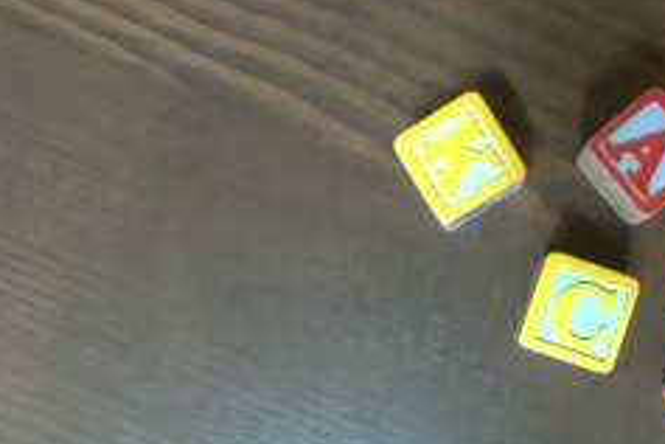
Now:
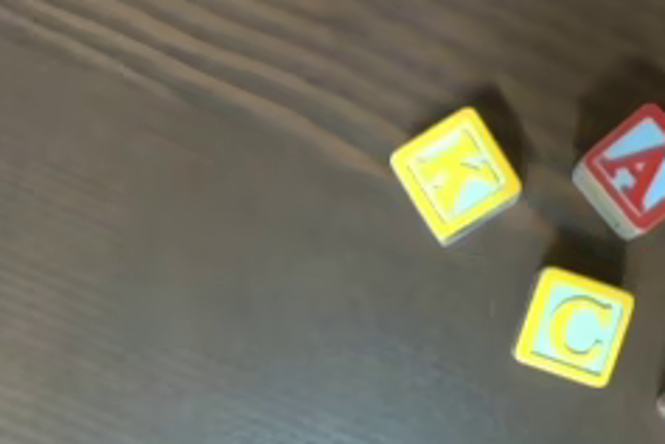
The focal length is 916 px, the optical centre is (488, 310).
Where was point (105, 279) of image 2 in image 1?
[107, 265]
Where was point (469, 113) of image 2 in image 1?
[474, 97]
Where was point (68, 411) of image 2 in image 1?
[71, 397]
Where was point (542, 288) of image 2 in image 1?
[547, 273]
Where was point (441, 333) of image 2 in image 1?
[445, 318]
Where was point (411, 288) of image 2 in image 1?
[414, 273]
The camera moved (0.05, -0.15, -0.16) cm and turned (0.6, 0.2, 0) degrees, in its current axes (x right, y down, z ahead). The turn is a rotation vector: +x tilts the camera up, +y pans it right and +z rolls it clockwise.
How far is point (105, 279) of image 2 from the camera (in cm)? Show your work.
Same point in image 1: (107, 265)
Lens distortion: small
Without the rotation = (107, 265) rotated by (-0.6, -0.2, 0) degrees = (103, 275)
Disparity in y = 275 − 279 = -4 px, too small to triangulate
Estimated depth ≈ 30.2 cm
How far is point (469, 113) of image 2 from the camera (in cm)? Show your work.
Same point in image 1: (474, 97)
Lens distortion: small
Without the rotation = (474, 97) rotated by (-0.6, -0.2, 0) degrees = (471, 107)
Disparity in y = 107 − 113 = -6 px, too small to triangulate
Estimated depth ≈ 27.4 cm
